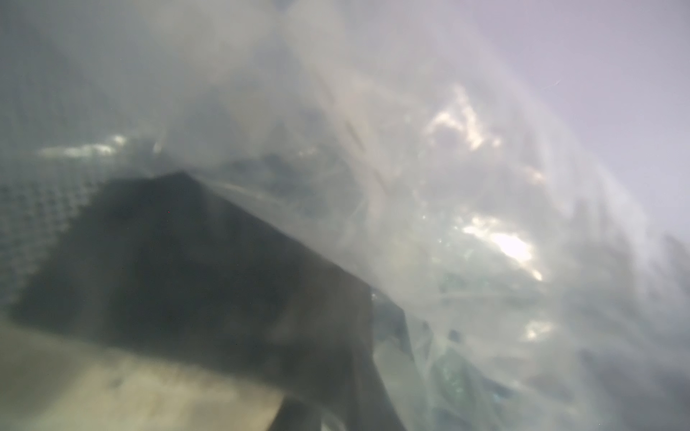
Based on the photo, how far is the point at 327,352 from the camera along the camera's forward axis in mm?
112

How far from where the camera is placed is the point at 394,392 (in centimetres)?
13.9

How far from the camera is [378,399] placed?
0.064m

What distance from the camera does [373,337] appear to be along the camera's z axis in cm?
13.8

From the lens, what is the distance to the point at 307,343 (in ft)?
0.407
